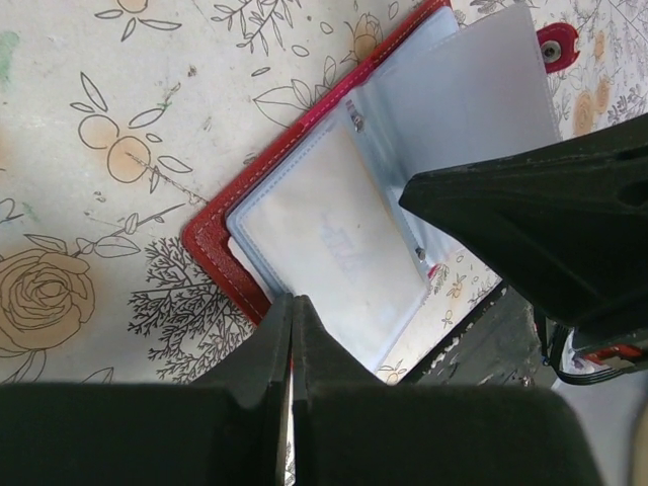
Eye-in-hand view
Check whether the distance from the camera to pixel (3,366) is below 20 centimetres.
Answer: yes
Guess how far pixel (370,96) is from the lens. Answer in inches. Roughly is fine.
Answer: 7 inches
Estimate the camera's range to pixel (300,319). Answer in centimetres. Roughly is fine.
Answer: 12 centimetres
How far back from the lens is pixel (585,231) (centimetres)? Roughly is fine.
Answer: 15 centimetres
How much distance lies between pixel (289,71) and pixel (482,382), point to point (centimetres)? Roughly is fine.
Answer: 22 centimetres
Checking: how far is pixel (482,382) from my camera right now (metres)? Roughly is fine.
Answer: 0.27 metres
